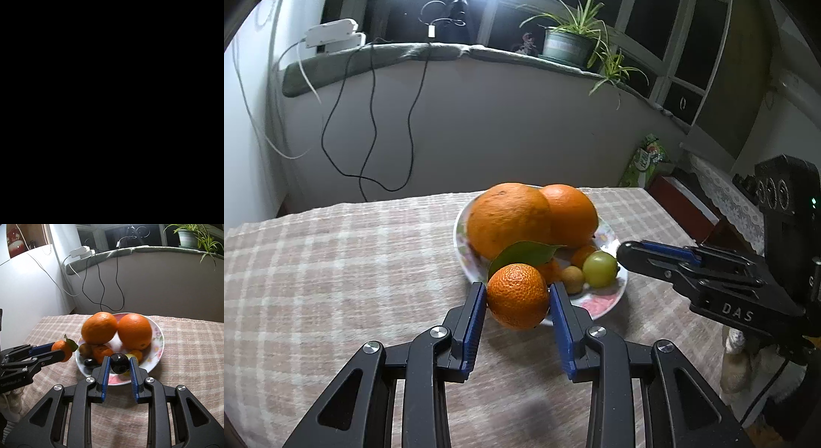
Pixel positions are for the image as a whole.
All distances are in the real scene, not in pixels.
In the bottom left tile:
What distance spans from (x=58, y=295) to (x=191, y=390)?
740mm

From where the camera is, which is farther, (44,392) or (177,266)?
(177,266)

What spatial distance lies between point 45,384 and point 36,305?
441 millimetres

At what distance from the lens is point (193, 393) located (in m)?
0.120

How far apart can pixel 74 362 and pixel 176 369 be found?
0.219 meters

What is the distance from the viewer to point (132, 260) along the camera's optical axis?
40.0 cm

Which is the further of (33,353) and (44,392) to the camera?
(44,392)

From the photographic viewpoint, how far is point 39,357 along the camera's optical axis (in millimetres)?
122

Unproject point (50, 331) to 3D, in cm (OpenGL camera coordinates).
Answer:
(-23.1, 1.4, -35.2)

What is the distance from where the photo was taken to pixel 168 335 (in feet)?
0.720

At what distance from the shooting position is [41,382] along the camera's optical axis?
20.4cm

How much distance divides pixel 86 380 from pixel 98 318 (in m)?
0.126

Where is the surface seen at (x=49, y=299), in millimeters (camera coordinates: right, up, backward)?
(-371, 210, -521)

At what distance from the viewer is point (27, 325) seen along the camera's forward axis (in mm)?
407

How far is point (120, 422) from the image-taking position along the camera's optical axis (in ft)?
0.408

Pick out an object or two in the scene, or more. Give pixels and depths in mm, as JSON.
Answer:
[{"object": "plate", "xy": [159, 334], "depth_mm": 190}, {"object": "dark round fruit", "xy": [119, 363], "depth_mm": 115}]

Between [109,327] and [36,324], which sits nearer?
[109,327]

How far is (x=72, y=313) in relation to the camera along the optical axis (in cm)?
73.2
